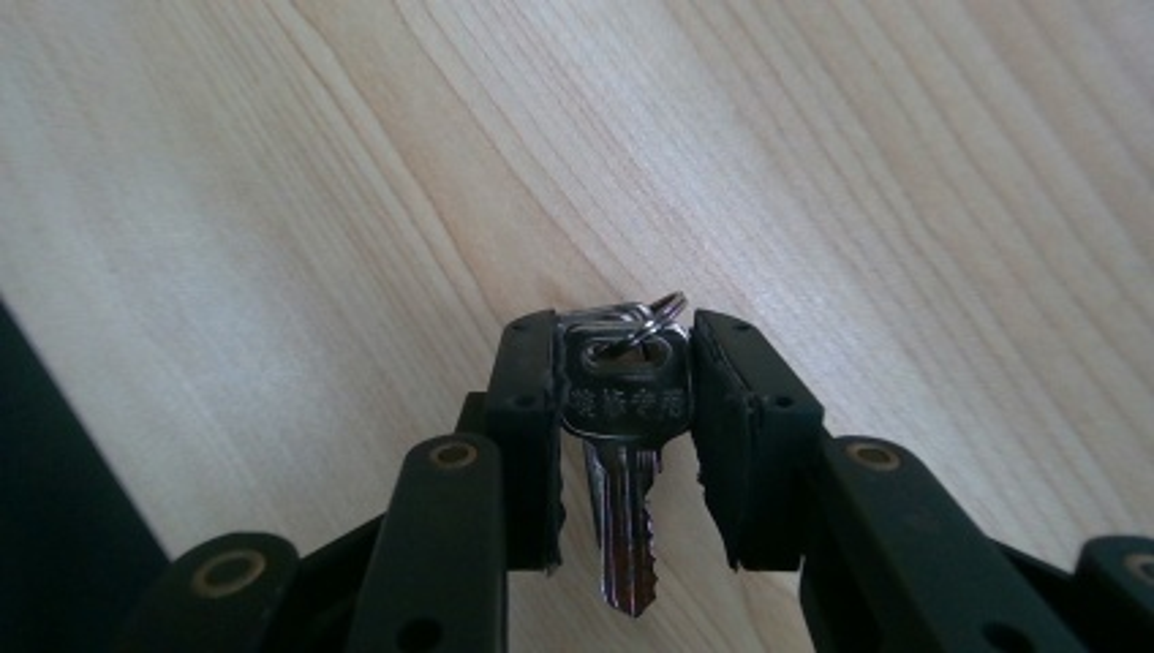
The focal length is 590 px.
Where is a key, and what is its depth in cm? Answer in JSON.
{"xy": [627, 409], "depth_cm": 8.7}
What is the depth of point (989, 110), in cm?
12.8
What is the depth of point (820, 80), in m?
0.13
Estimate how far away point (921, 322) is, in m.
0.13
